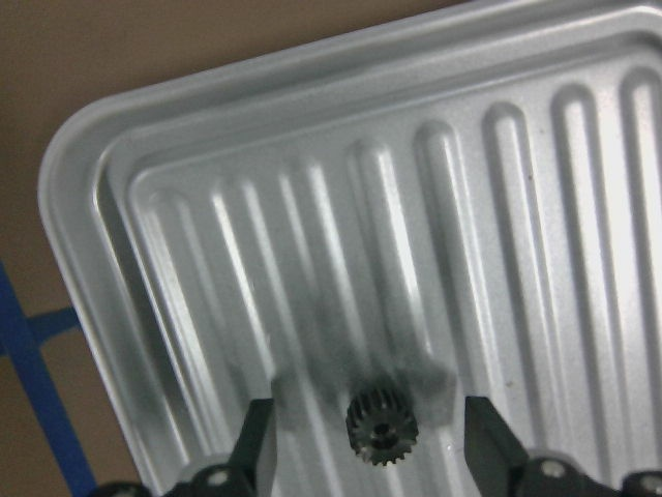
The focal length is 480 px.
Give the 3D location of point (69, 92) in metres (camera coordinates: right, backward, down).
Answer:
(-0.074, -0.135, -0.044)

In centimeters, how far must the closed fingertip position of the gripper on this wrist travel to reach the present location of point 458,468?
3.5

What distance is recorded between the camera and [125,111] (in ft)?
0.418

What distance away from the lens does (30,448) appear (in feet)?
0.522

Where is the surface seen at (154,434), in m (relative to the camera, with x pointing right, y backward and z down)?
(-0.056, -0.150, 0.058)

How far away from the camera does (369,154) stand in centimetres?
14.0

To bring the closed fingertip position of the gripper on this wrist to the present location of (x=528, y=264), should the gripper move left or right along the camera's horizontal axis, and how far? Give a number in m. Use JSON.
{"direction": "right", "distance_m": 0.048}

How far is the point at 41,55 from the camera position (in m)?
0.133

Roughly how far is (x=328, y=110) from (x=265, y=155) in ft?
0.073

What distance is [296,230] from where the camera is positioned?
5.66 inches

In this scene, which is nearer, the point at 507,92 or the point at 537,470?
the point at 537,470

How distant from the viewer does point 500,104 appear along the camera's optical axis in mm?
137

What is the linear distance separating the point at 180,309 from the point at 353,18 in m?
0.099

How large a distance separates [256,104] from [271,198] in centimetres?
2.7

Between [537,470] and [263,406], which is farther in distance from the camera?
[263,406]

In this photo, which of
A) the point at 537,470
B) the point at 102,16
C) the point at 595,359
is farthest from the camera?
the point at 595,359

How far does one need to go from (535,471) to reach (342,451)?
0.069m

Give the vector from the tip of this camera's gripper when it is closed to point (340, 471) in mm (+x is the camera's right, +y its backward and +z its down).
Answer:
(-9, -1, 17)

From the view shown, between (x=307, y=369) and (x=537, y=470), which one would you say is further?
(x=307, y=369)

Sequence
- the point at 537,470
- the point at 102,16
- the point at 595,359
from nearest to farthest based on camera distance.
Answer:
the point at 537,470 → the point at 102,16 → the point at 595,359

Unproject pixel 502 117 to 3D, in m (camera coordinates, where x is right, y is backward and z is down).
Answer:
(0.049, -0.138, -0.038)

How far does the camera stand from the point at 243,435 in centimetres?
13.0

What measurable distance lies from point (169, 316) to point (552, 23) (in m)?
0.140

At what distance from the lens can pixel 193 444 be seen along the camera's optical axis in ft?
0.515

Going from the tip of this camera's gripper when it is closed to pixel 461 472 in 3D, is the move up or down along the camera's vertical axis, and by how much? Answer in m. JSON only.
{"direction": "down", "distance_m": 0.018}

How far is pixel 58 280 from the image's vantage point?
147 millimetres

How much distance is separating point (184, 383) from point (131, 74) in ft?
0.308
